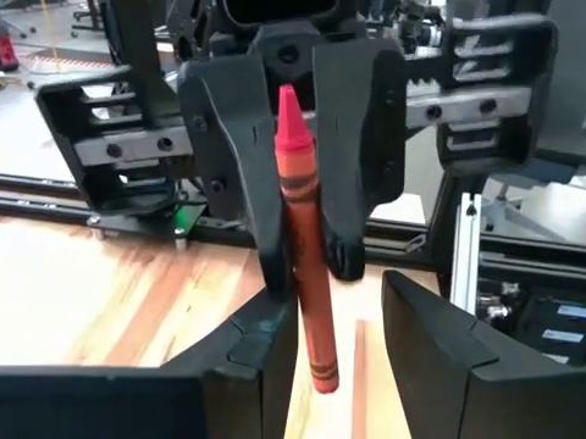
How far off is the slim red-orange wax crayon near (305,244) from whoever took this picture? ~3.7in
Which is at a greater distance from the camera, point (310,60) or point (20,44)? point (20,44)
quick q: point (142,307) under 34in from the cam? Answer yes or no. yes
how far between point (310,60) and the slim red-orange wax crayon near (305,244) ~2.7in
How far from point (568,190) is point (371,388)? ~105.1in
